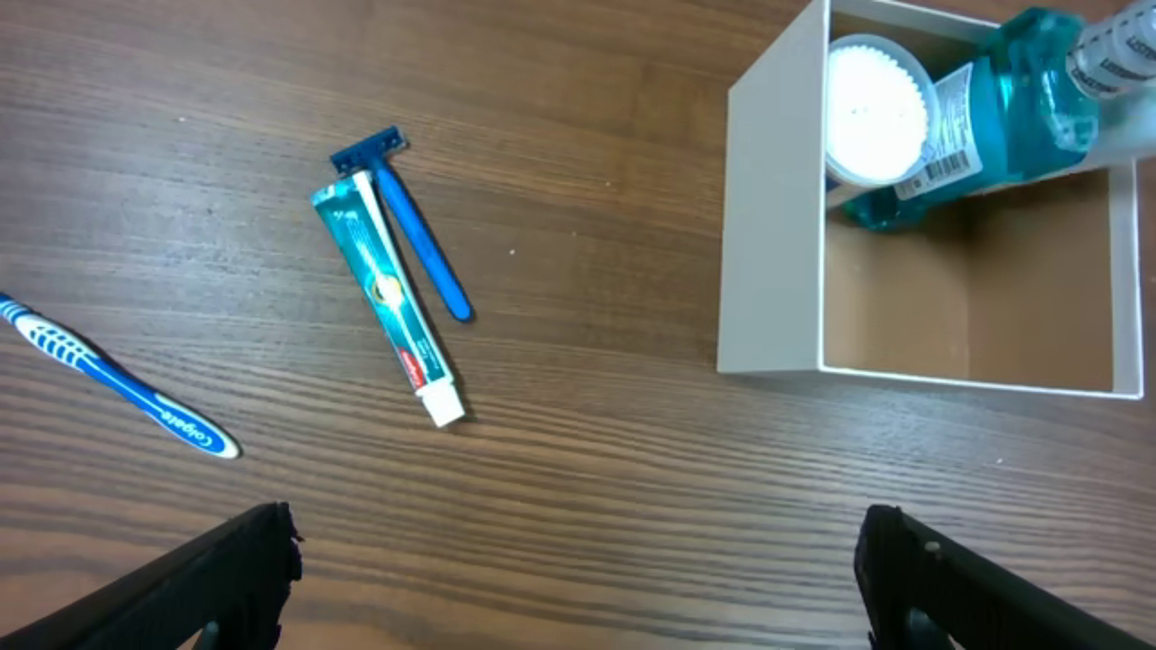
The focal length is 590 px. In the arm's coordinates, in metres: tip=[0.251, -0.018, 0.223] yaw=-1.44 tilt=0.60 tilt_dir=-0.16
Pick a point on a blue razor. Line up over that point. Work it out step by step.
Blue razor: at (367, 154)
Where the gripper would land: (494, 433)
Error right in the image ≈ -0.073 m
Error up in the image ≈ 0.152 m
Image right, in the arm's axes = (cos(yaw), sin(yaw)) = (cos(-1.44), sin(-1.44)) = (0.130, -0.991)
Image up, in the arm's axes = (-sin(yaw), cos(yaw)) = (0.991, 0.130)
Move = error right × image right + error up × image up = -0.073 × (0.130, -0.991) + 0.152 × (0.991, 0.130) = (0.141, 0.092) m
Target = tip + move = (0.251, -0.018) + (0.141, 0.092) = (0.392, 0.074) m
Length of the move = √(0.141² + 0.092²) = 0.168 m
Lined up before the move (within 0.02 m)? 0.168 ≥ 0.02, so no
